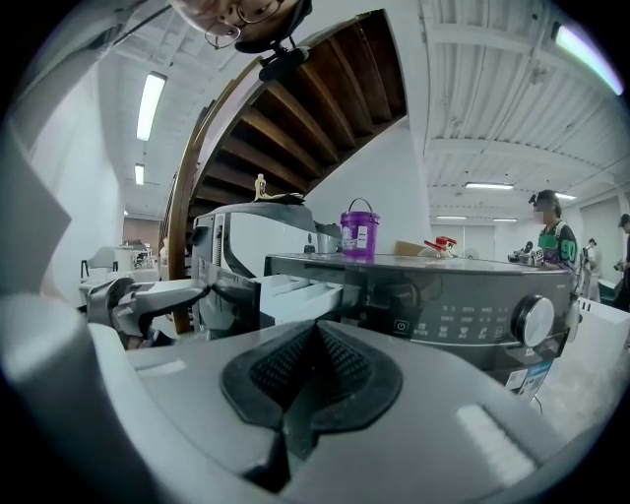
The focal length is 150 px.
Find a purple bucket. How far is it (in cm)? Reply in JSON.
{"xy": [359, 226], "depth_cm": 55.6}
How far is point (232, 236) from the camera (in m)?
0.571
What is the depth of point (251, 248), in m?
0.561
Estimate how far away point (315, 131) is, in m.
1.180
